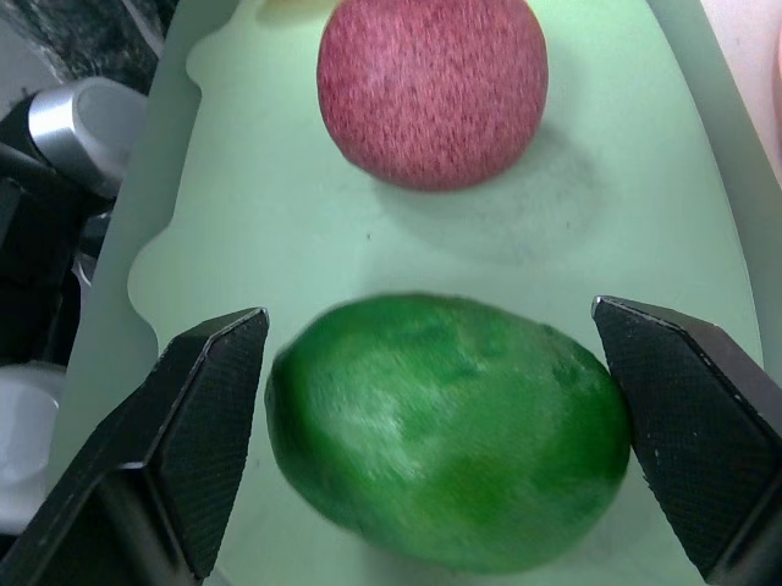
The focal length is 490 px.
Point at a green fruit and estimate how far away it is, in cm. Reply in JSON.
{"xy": [446, 426], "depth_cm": 7.1}
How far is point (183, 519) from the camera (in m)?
0.064
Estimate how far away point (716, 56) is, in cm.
17.7
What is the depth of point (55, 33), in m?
0.620
